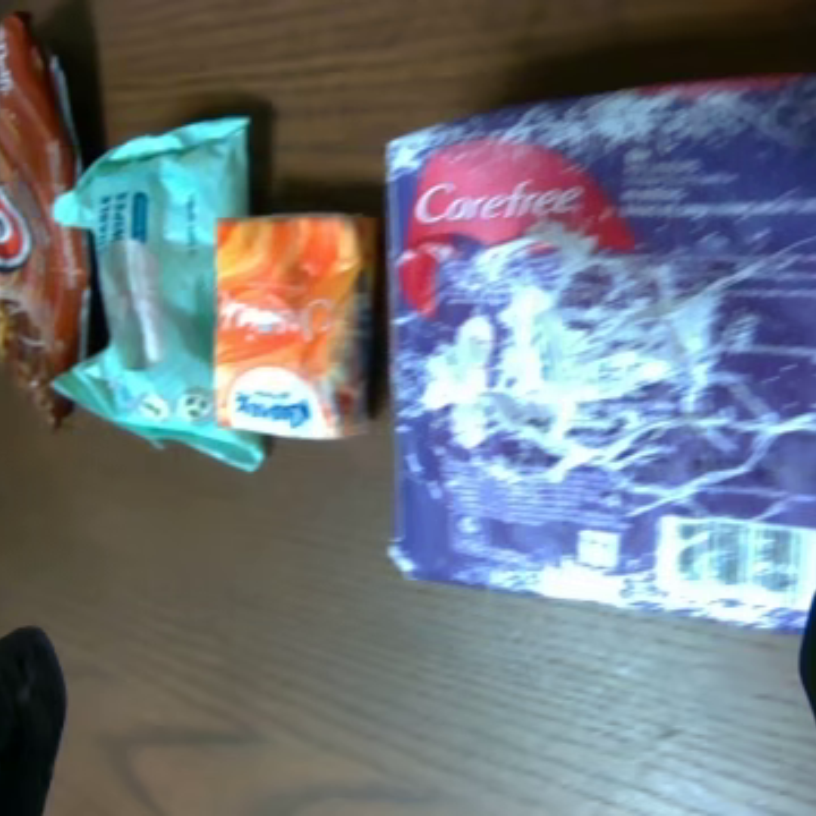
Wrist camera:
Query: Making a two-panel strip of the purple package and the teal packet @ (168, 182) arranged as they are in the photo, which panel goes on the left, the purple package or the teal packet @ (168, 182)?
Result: The teal packet
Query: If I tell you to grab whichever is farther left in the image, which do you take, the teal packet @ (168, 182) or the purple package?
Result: The teal packet
